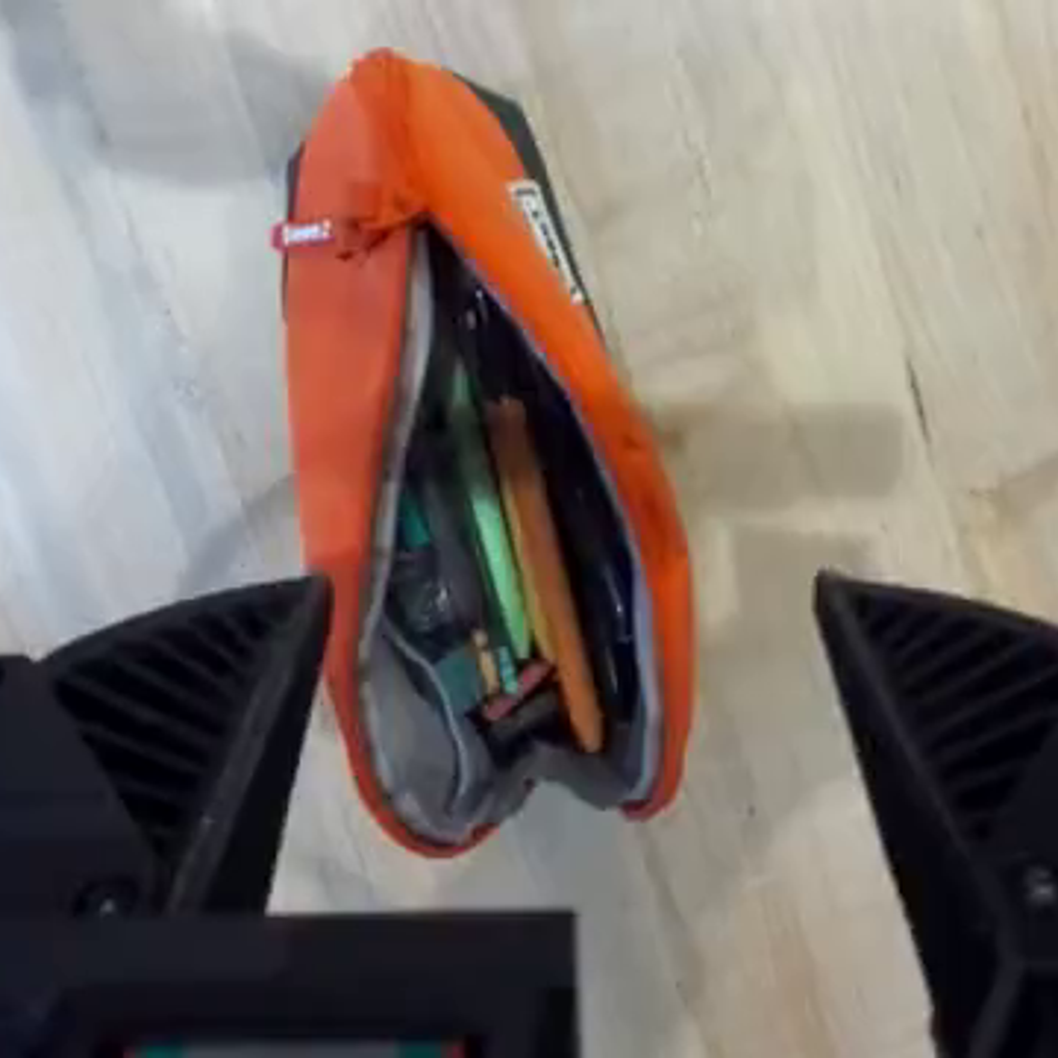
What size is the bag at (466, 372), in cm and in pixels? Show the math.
True size ≈ 21.2 cm
Opposite edges: (416, 63), (534, 785)
Size in the image = √((534 − 416)² + (785 − 63)²) = 732 px
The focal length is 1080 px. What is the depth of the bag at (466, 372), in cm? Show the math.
Distance = focal length × true size / size in the image = 1080 × 21.2 / 732 = 31.3 cm
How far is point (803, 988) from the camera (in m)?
0.389
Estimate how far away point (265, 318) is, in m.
0.351
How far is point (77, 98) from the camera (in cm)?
34.0
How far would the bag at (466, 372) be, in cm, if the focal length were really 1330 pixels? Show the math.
Distance = focal length × true size / size in the image = 1330 × 21.2 / 732 = 38.5 cm
